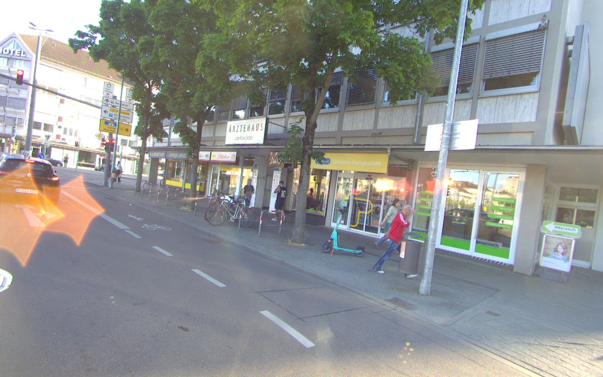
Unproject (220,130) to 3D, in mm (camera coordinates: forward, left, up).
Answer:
(20746, 5525, 4292)

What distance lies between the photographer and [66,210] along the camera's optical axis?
9968 millimetres

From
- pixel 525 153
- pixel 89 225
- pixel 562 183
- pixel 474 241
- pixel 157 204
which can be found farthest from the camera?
pixel 157 204

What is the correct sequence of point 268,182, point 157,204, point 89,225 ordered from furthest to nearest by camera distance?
1. point 268,182
2. point 157,204
3. point 89,225

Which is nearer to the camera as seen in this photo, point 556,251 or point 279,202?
point 556,251

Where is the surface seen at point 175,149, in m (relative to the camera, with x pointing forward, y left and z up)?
(20.90, 8.60, 3.11)

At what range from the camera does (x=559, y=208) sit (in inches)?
473

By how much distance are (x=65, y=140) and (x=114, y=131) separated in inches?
1710

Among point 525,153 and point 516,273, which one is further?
point 516,273

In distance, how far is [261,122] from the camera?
1488cm

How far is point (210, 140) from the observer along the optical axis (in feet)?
70.4

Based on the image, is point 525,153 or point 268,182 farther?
point 268,182

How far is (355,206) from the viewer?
14726mm

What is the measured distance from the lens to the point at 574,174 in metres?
9.60

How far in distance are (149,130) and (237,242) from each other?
14.2 metres

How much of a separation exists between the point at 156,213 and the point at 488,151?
11.3 metres

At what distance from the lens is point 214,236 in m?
8.99

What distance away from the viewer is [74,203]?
11758mm

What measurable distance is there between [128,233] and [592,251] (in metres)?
15.2

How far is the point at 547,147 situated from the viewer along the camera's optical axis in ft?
28.6

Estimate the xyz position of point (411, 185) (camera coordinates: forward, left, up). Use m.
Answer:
(11.19, -3.92, 0.41)

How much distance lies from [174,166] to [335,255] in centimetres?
2213

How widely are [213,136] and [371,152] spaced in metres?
13.8
